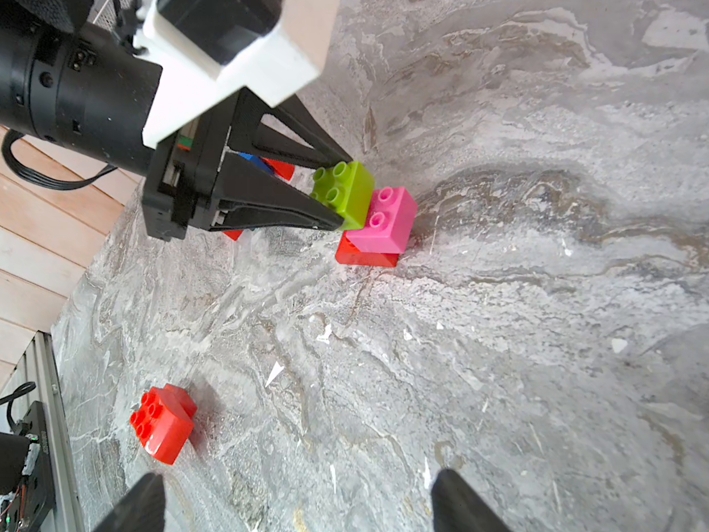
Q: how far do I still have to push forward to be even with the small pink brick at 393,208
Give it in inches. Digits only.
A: 5.9
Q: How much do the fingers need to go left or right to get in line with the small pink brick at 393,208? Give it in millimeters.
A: right: 51
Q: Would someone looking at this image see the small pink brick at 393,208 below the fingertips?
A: no
